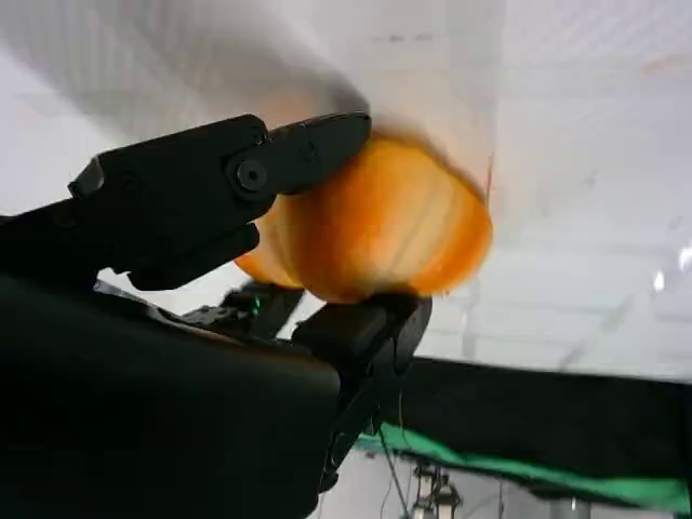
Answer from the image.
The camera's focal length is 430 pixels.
Judge whether the bread at pixel x=378, y=231 lies more than 7 cm away from the camera. Return JSON. -> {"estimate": true}
Taking depth into account, what's the distance between point x=593, y=181 and the bread at pixel x=378, y=231? Answer in centimeters. Return JSON. -> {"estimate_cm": 7.7}
Which is farther from the spot the photo was taken from, point x=682, y=183 or point x=551, y=335? Return JSON. -> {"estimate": "point x=551, y=335"}
